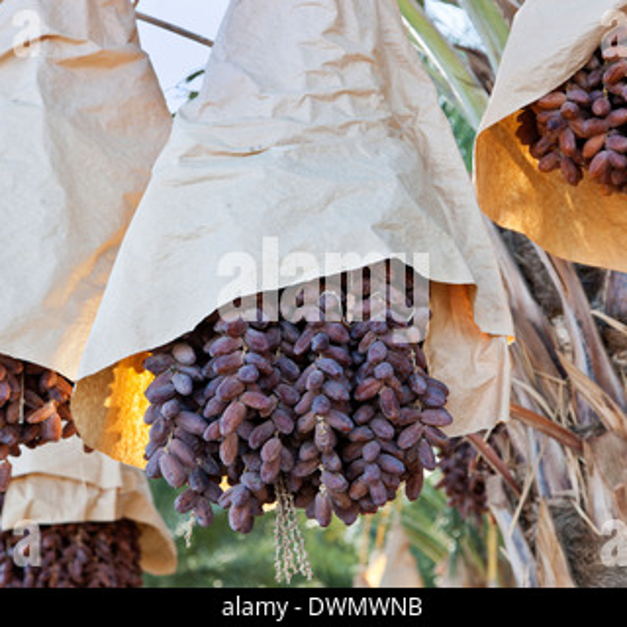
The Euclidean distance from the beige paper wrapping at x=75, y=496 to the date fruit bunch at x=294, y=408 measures 132 centimeters.
